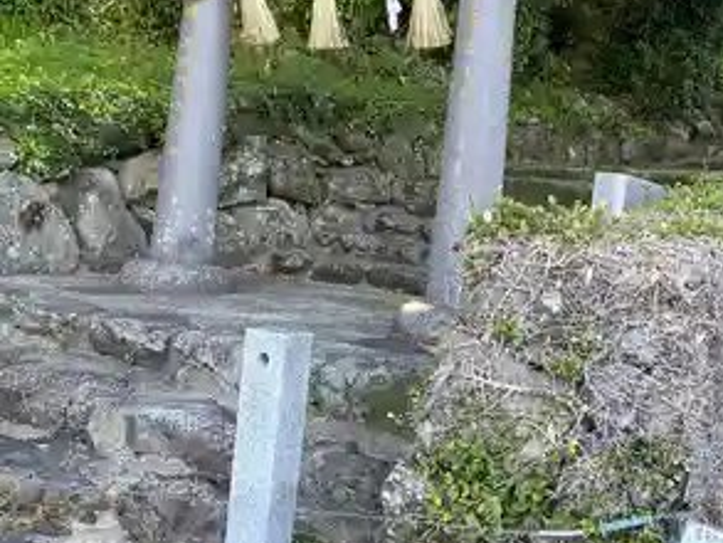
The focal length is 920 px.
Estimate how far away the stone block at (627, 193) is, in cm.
452.7
